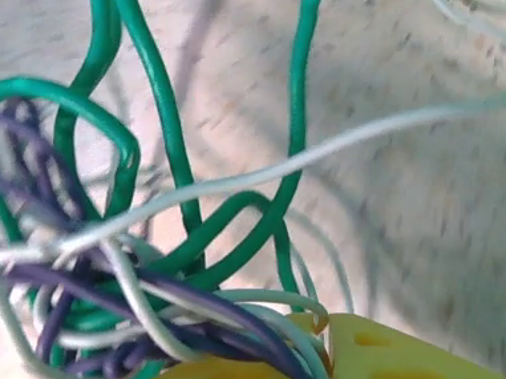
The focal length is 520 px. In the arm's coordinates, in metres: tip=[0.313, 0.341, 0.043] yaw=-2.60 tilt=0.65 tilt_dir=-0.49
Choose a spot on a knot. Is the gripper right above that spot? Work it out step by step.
Knot: pixel (80, 277)
Going straight down, the gripper lands at: (379, 304)
Error right in the image ≈ -0.023 m
Error up in the image ≈ 0.015 m
Image right, in the arm's axes = (cos(yaw), sin(yaw)) = (cos(-2.60), sin(-2.60)) = (-0.857, -0.516)
Image up, in the arm's axes = (-sin(yaw), cos(yaw)) = (0.516, -0.857)
Move = error right * image right + error up * image up = -0.023 * (-0.857, -0.516) + 0.015 * (0.516, -0.857) = (0.027, -0.001) m
Target = tip + move = (0.313, 0.341) + (0.027, -0.001) = (0.340, 0.340) m
Distance to move = sqrt(0.027^2 + (-0.001)^2) = 0.027 m
Lined up (within 0.02 m)? 0.027 >= 0.02, so no
